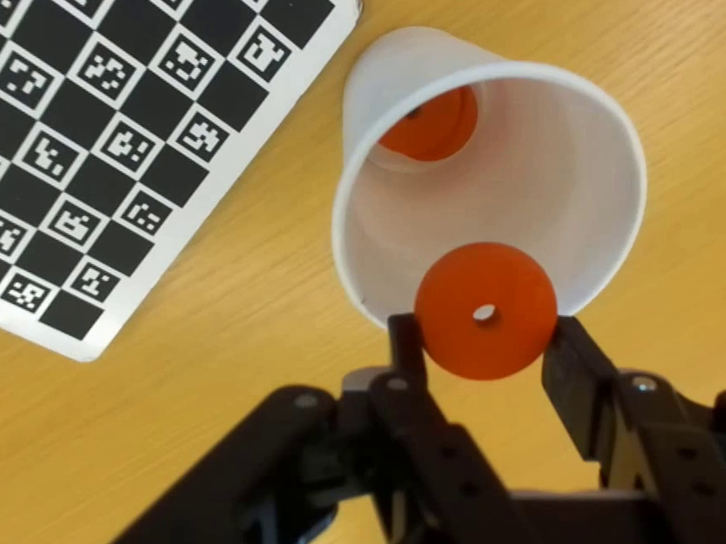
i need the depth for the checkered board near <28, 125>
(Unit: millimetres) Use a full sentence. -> The checkered board near <28, 125> appears at a camera distance of 225 mm.
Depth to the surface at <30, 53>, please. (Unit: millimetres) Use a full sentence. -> In camera coordinates, the surface at <30, 53> has a depth of 214 mm.
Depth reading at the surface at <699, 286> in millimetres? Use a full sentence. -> By my estimate, the surface at <699, 286> is 340 mm from the camera.
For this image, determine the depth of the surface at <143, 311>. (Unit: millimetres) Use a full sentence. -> The distance from the camera to the surface at <143, 311> is 297 mm.
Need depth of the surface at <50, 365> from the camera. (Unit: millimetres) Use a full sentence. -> The distance between the lens and the surface at <50, 365> is 308 mm.
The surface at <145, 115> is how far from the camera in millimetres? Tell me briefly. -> The camera depth at the surface at <145, 115> is 231 mm.
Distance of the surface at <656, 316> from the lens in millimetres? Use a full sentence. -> The distance from the camera to the surface at <656, 316> is 349 mm.
